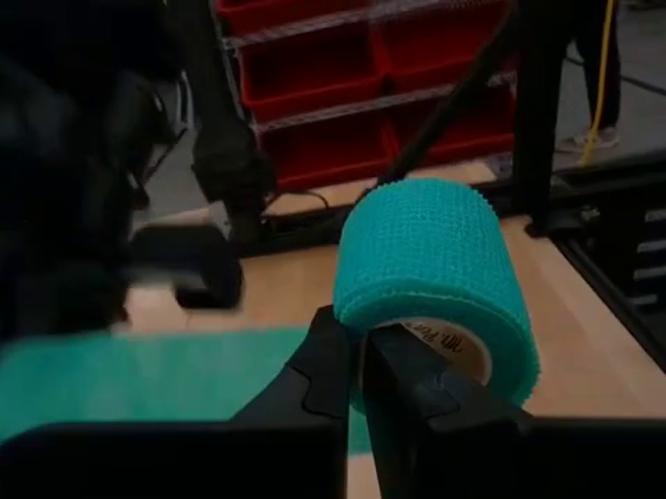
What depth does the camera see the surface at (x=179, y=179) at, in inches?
About 128.6in.
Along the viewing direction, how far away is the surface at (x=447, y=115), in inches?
About 20.5in.
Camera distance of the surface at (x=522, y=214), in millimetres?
About 576mm.
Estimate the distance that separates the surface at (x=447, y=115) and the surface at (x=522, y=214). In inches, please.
About 6.4in.
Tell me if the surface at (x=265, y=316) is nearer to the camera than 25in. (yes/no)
Yes.
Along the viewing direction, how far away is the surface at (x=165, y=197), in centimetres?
About 301.5cm.
